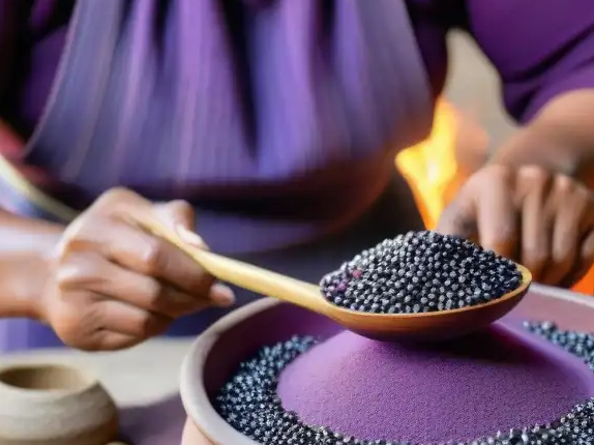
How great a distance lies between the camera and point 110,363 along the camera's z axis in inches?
44.8

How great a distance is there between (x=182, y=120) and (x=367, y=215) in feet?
0.91

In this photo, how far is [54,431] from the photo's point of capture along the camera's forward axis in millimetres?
878

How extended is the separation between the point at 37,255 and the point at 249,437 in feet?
1.18

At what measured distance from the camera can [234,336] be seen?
0.85m

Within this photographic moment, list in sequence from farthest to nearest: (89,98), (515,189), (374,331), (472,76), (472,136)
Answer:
(472,76)
(472,136)
(89,98)
(515,189)
(374,331)

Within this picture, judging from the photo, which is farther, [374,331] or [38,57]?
[38,57]

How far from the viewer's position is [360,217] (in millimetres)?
1355

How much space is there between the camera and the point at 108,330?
37.0 inches

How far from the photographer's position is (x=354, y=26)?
1.23 m

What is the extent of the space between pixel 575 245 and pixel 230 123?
14.6 inches

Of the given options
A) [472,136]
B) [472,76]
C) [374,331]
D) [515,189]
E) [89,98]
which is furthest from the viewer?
[472,76]

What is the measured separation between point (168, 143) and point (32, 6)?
18 cm

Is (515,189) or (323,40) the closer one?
(515,189)

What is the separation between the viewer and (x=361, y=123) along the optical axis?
123 cm

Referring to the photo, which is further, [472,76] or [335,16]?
[472,76]

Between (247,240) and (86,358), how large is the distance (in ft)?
0.68

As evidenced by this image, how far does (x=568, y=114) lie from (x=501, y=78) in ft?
0.65

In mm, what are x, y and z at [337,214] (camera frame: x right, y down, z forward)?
(43, -8, 1301)

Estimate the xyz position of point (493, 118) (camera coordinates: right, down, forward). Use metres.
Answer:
(0.50, -0.26, 3.10)

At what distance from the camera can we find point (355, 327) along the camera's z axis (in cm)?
77

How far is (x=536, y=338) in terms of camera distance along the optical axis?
0.83 meters

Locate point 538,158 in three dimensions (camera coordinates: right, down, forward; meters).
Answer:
(0.23, -0.06, 1.14)
